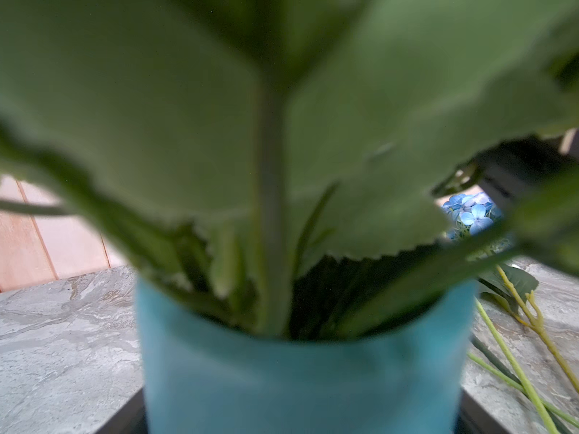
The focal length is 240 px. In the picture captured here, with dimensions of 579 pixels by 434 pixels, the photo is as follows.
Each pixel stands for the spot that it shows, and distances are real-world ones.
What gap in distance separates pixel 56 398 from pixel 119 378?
5.0cm

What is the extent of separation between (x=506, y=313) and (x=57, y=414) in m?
0.530

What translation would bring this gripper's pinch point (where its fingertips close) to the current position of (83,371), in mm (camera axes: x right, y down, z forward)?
(-214, 96, 161)

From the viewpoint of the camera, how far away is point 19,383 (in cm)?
24.2

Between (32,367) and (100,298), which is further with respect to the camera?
(100,298)

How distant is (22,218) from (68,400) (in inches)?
11.09

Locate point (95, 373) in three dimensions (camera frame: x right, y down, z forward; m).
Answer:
(-0.198, 0.150, 0.251)

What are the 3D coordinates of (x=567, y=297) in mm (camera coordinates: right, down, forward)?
(437, 119, 363)

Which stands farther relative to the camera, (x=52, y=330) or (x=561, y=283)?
(x=561, y=283)

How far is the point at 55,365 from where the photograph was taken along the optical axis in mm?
258

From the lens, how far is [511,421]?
0.214m

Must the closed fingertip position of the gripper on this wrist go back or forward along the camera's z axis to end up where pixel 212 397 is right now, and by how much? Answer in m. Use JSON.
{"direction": "back", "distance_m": 0.040}

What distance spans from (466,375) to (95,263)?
56.4 centimetres

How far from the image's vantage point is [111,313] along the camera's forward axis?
323mm

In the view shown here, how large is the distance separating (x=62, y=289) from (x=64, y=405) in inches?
7.68

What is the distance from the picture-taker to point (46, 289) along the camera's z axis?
1.180 feet

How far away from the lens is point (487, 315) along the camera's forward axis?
32.9 centimetres

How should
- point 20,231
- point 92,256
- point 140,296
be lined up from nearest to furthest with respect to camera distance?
point 140,296 < point 20,231 < point 92,256

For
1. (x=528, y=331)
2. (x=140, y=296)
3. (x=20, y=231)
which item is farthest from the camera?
(x=20, y=231)

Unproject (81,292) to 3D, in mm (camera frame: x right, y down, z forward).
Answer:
(-298, 101, 356)

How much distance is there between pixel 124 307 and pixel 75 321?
0.052 meters

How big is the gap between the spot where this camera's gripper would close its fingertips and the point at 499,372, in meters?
0.283

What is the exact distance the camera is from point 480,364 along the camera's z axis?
0.253 m

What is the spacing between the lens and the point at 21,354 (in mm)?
270

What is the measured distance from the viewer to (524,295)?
33.9cm

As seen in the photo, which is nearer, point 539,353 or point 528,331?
point 539,353

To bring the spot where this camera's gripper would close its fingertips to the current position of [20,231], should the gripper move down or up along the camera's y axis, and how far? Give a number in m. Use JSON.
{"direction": "up", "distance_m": 0.034}
